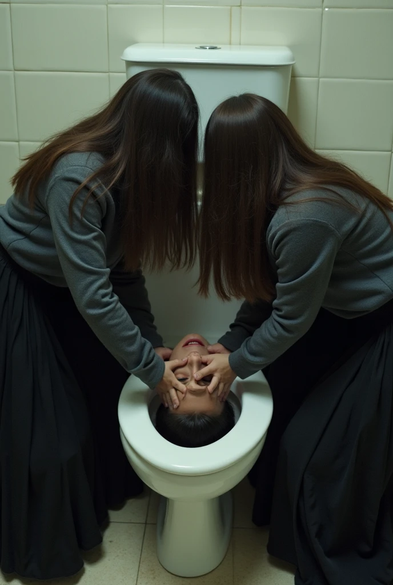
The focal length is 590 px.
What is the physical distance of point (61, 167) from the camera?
0.99 m

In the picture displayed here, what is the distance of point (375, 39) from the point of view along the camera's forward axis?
141cm

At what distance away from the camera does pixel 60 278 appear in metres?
1.17

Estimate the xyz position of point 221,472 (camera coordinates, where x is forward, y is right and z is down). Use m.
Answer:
(1.03, 0.04, 0.32)

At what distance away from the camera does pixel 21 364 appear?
3.76ft

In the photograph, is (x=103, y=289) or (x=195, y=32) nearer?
(x=103, y=289)

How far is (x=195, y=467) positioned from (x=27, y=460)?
36 cm

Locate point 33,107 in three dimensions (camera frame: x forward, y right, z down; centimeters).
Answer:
(151, -42, -48)

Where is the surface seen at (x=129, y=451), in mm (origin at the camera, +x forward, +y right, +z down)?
(1094, -124, 297)

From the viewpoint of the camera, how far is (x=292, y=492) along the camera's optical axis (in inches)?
46.8

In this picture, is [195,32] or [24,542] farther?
[195,32]

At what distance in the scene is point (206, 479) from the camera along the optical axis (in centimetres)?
103

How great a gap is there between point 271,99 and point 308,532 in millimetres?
935

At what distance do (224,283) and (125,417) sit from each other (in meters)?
0.32

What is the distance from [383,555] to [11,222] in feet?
3.27

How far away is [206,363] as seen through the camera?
1189 millimetres

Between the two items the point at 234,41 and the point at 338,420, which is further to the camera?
the point at 234,41

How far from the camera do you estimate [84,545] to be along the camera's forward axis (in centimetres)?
124

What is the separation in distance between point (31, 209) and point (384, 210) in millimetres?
645

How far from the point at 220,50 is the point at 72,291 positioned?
66cm

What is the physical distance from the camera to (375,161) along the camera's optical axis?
1.52 meters
